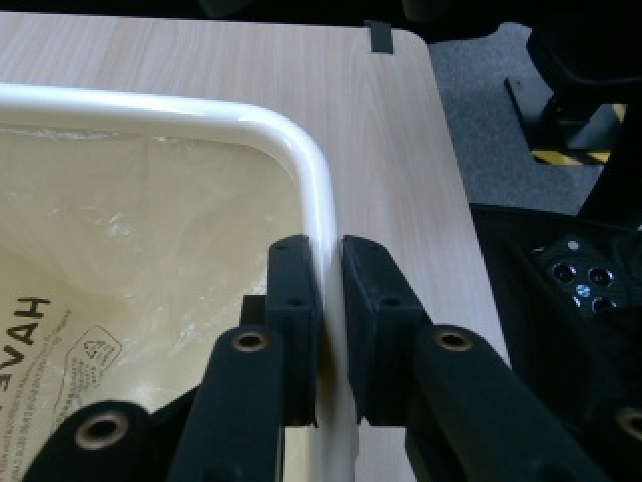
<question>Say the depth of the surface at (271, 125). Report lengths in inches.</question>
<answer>4.7 in.</answer>
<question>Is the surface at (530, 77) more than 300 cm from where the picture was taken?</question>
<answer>Nope.</answer>
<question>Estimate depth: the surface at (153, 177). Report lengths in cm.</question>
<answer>14.6 cm.</answer>
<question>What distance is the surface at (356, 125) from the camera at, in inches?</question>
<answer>14.0 in.</answer>
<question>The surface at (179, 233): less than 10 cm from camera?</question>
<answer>Nope.</answer>
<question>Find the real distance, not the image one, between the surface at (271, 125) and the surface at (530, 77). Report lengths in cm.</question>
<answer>158.7 cm.</answer>
